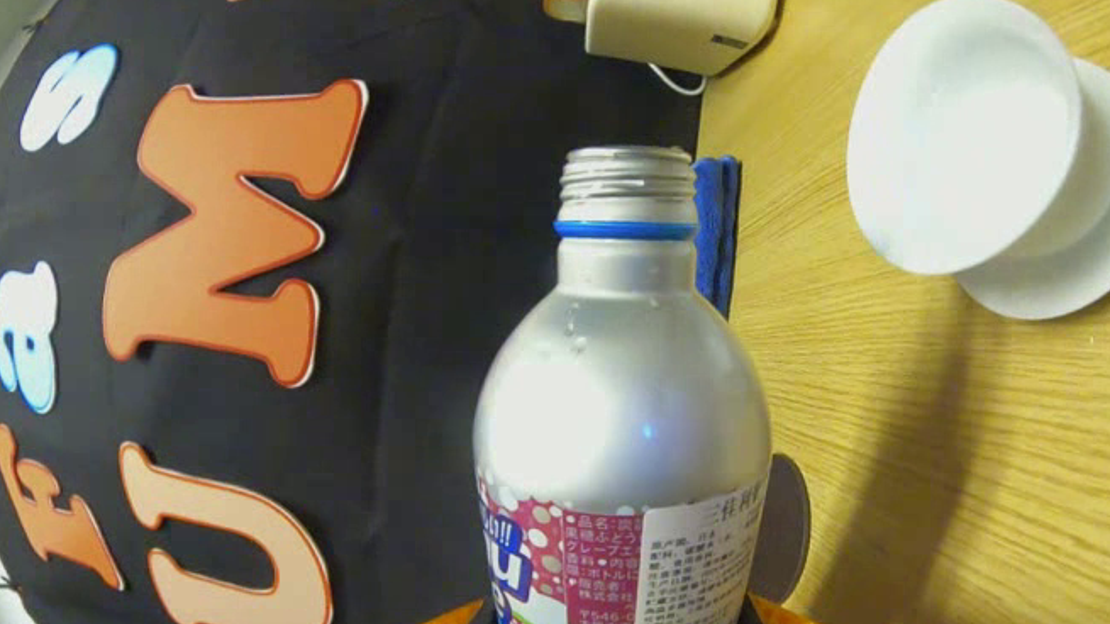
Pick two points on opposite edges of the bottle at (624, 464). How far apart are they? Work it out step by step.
Actual span ≈ 5.5 cm
Edges: (477, 464), (768, 464)
Span in the image = 768 − 477 = 291 px
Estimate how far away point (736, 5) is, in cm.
32.4
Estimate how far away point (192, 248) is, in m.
0.464
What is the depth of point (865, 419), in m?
0.198
